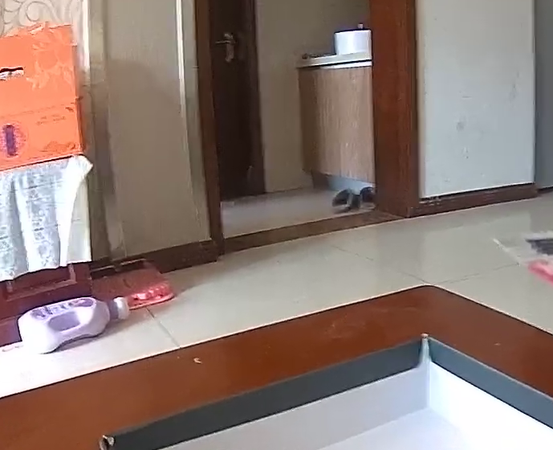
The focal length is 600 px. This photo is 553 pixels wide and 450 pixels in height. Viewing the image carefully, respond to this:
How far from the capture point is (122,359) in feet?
4.928

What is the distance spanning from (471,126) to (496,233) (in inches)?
28.00

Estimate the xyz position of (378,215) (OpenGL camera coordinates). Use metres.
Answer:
(0.488, 0.048, -2.868)

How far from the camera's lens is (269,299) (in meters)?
1.856

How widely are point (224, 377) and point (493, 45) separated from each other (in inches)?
115.44

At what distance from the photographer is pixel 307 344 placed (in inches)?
15.52

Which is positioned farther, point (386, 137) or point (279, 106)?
point (279, 106)

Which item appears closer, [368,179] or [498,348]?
[498,348]

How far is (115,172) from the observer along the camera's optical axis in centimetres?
214.3

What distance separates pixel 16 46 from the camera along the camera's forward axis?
1519mm

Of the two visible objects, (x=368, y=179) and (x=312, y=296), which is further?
(x=368, y=179)

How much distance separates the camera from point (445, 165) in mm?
2856

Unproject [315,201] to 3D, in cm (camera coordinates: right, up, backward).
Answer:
(21.8, 13.3, -336.1)

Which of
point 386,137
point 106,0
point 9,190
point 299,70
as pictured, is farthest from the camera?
point 299,70

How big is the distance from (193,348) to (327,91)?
10.716ft

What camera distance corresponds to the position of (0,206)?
1.592m

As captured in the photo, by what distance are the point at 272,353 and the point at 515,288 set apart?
1572mm

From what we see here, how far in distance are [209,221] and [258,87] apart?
1641mm

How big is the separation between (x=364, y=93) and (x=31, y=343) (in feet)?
7.336

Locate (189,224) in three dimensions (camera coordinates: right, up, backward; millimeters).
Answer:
(-335, 7, -2306)

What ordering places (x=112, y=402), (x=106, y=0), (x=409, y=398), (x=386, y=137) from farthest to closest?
(x=386, y=137) → (x=106, y=0) → (x=112, y=402) → (x=409, y=398)

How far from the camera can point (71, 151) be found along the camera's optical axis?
166.8 centimetres

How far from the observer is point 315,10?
3793 millimetres
